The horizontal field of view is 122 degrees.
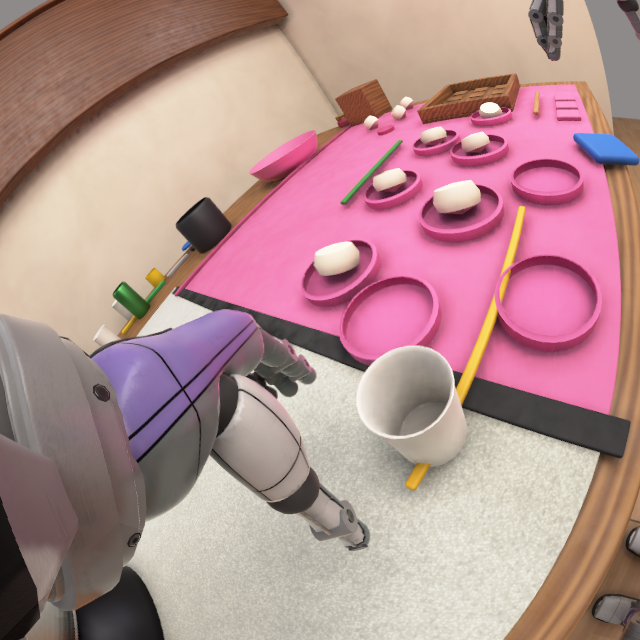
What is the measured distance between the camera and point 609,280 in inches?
7.81

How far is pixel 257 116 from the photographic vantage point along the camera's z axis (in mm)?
1370

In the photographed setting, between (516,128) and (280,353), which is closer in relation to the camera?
(280,353)

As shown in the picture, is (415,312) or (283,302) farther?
(283,302)

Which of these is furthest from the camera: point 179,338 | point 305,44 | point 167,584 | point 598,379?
point 305,44

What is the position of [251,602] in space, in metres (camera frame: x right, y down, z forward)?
(-0.065, 0.266, 0.187)

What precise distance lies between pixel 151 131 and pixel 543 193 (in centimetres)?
148.2

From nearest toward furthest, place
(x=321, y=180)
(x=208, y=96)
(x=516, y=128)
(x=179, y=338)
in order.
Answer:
(x=179, y=338)
(x=516, y=128)
(x=321, y=180)
(x=208, y=96)

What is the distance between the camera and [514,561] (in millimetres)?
126

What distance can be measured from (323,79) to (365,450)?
2.109 m

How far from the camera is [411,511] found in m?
0.192

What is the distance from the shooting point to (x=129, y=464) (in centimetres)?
4.3

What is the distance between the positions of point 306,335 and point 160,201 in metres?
1.193

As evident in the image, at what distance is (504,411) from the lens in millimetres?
199

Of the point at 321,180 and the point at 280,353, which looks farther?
the point at 321,180

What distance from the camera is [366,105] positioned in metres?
0.985

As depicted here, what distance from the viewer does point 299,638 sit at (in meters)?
0.148

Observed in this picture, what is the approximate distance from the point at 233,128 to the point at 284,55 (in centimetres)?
69.7

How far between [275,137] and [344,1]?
942mm

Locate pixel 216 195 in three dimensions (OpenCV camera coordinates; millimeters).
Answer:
(-514, -619, 1340)

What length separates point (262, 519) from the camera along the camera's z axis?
248mm

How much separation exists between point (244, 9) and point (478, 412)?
201.3 centimetres

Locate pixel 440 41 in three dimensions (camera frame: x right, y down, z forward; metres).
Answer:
(0.602, -1.391, 0.945)
